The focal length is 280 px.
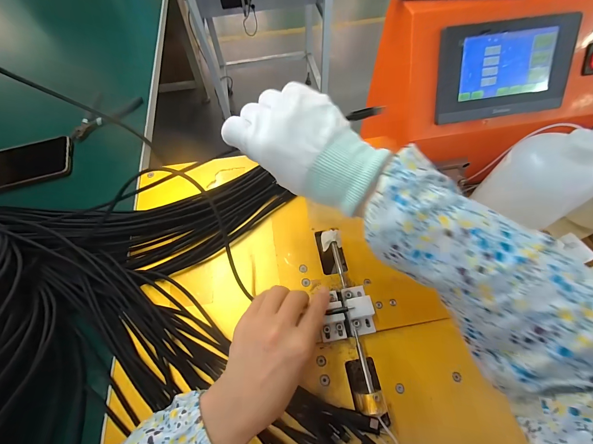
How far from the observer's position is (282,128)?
0.638 feet

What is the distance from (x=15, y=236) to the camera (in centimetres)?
31.7

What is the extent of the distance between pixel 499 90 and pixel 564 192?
0.118 metres

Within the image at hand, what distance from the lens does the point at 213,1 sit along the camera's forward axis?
3.771 ft

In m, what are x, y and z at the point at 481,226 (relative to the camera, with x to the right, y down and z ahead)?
(0.122, 0.003, 0.181)

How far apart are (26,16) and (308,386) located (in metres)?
1.815

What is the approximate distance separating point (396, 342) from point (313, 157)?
22.6cm

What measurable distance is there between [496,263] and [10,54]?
6.193ft

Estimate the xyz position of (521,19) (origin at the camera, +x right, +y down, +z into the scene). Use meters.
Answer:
(0.209, -0.189, 0.257)

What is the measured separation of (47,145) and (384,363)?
2.202ft

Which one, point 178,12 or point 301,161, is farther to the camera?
point 178,12

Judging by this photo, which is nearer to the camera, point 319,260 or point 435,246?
point 435,246

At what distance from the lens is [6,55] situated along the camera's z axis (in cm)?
120.3

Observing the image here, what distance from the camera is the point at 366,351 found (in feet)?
0.962

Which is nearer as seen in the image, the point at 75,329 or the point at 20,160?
the point at 75,329

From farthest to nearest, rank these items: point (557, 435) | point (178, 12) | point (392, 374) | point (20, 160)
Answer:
1. point (178, 12)
2. point (20, 160)
3. point (392, 374)
4. point (557, 435)

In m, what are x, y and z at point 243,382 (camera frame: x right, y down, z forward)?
(-0.042, 0.126, 0.216)

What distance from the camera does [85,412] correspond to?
0.879ft

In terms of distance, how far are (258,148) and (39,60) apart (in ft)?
5.733

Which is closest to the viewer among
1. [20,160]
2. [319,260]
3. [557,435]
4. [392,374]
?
[557,435]

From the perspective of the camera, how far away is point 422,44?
0.841 feet

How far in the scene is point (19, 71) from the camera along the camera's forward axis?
125.4 cm

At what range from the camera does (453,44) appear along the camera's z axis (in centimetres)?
25.7
